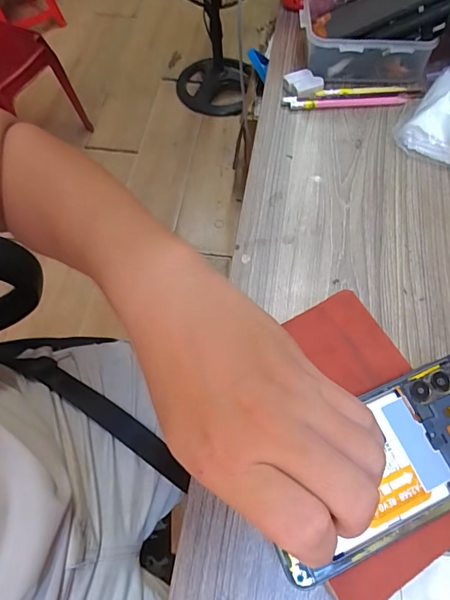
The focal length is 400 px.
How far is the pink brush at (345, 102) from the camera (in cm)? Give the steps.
Edge pixels: (281, 104), (406, 102)
Actual size across the view ≈ 13.4 cm
Size in pixels = √((406 − 281)² + (104 − 102)²) = 125 px
Depth = focal length × actual size ÷ size in pixels = 400 × 13.4 ÷ 125 = 42.9 cm
